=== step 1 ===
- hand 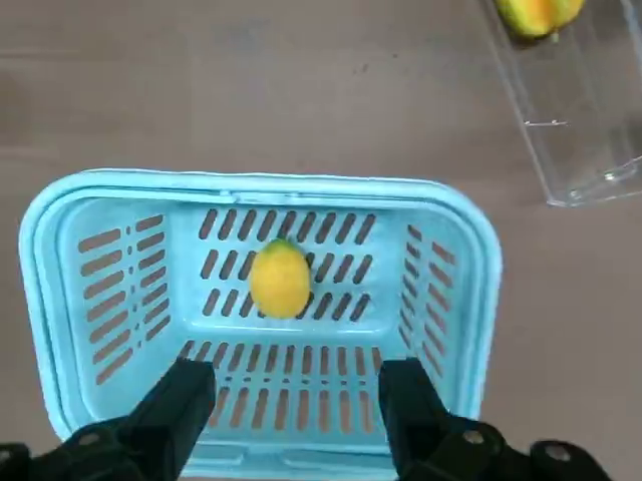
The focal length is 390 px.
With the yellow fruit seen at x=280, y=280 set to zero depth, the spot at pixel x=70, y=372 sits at -104mm.
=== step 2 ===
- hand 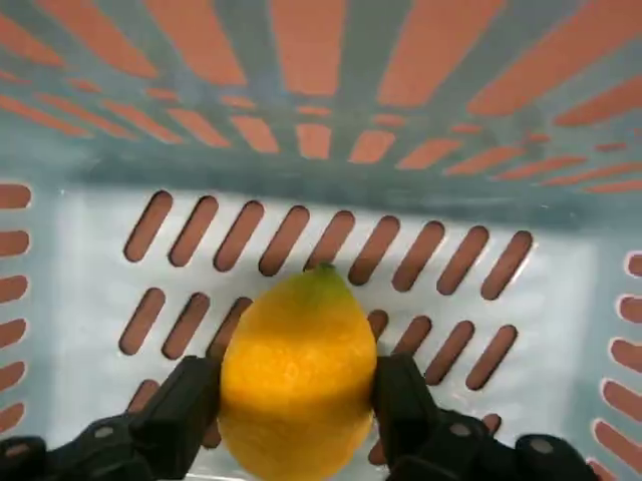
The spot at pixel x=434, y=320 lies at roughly 191mm from the camera.
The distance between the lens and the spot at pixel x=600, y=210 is 175mm.
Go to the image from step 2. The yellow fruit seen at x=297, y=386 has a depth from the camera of 115mm.
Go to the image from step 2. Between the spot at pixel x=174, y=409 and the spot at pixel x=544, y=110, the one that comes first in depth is the spot at pixel x=544, y=110.
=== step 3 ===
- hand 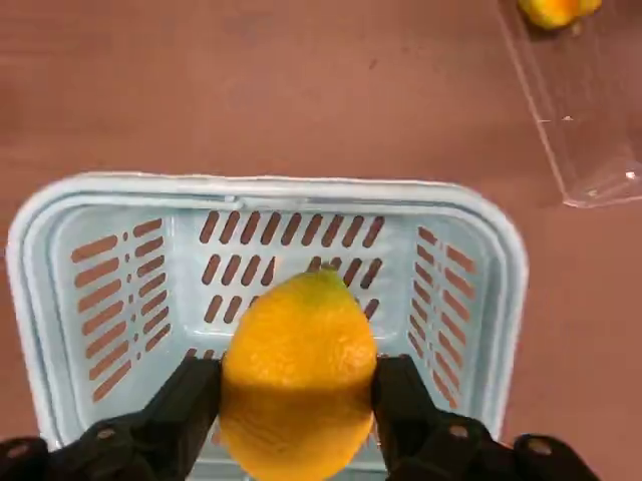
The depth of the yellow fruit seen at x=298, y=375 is 118mm.
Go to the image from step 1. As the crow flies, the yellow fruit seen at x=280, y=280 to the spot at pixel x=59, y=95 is 304mm.
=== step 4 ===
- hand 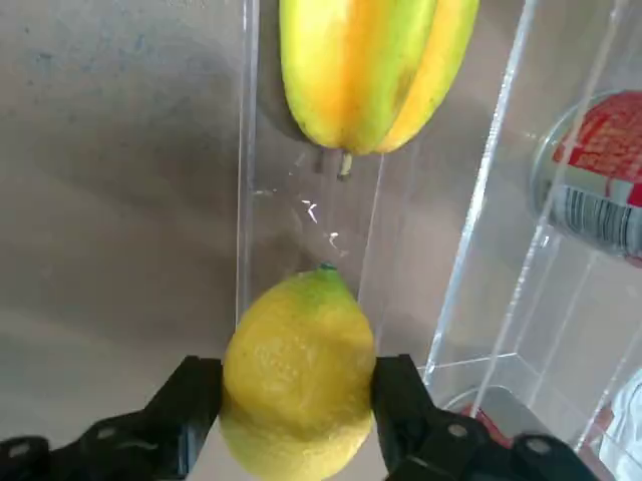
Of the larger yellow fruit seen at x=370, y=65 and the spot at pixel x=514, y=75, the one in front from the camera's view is the larger yellow fruit seen at x=370, y=65.
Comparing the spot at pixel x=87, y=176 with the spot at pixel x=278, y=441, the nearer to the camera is the spot at pixel x=278, y=441.
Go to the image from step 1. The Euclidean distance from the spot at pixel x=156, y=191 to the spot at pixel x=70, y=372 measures 159mm.
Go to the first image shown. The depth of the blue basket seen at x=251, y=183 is 245mm.
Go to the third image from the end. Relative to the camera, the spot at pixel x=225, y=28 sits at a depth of 64mm.
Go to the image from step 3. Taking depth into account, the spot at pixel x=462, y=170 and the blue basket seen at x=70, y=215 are 345mm apart.
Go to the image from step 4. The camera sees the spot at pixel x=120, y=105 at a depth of 157mm.
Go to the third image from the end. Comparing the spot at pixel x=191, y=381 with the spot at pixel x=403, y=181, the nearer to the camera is the spot at pixel x=191, y=381.
